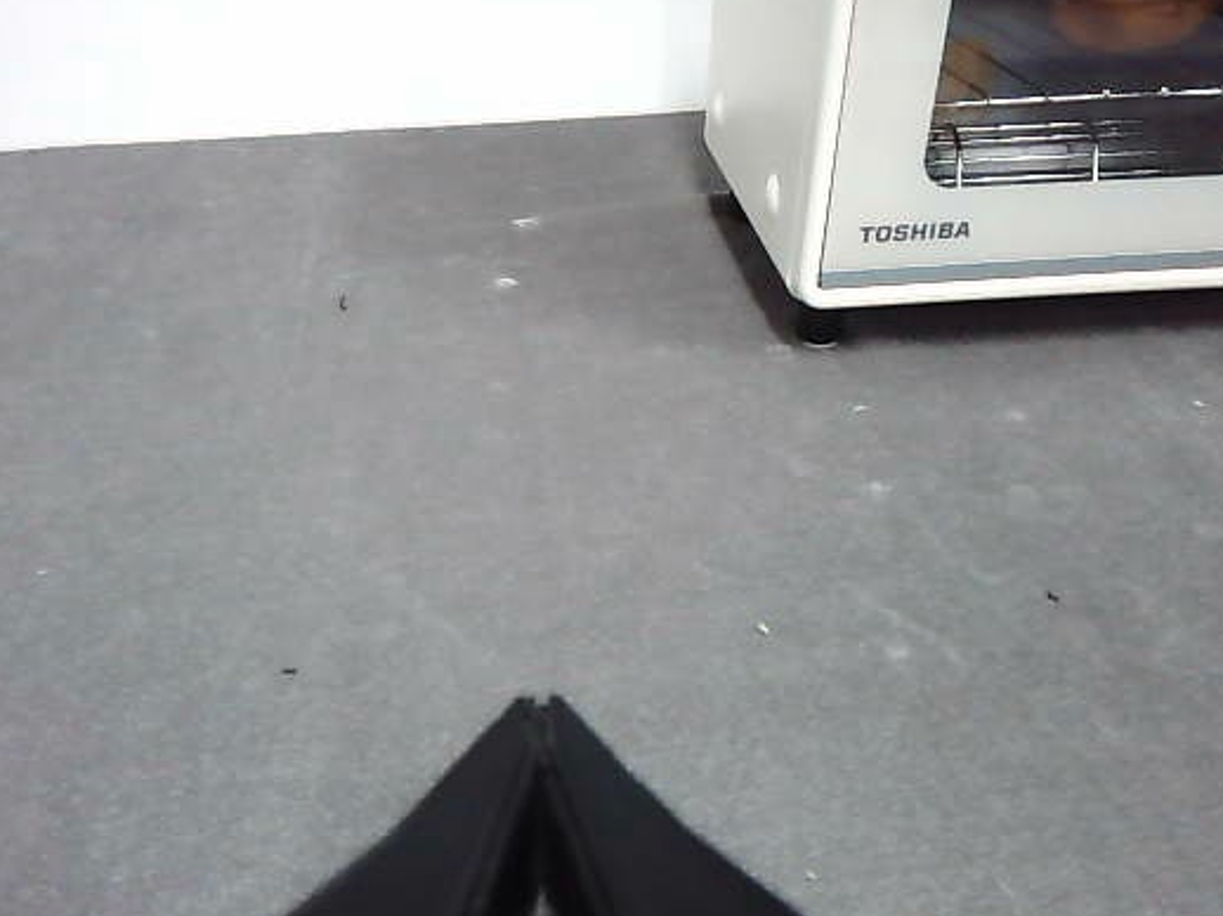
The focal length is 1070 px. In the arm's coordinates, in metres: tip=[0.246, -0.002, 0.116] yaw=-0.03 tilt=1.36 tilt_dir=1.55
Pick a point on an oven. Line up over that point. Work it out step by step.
Oven: pixel (898, 161)
Where the gripper would land: below the picture
Gap right in the picture ≈ 0.126 m
Gap up in the picture ≈ 0.300 m
Picture right, in the arm's axes = (cos(yaw), sin(yaw)) = (cos(-0.03), sin(-0.03)) = (1.000, -0.030)
Picture up, in the arm's axes = (-sin(yaw), cos(yaw)) = (0.030, 1.000)
Move = gap right × picture right + gap up × picture up = 0.126 × (1.000, -0.030) + 0.300 × (0.030, 1.000) = (0.135, 0.296) m
Goal = tip + move = (0.246, -0.002) + (0.135, 0.296) = (0.381, 0.294) m
Length of the move = √(0.135² + 0.296²) = 0.325 m
Lined up before moving (within 0.02 m)? 0.325 ≥ 0.02, so no
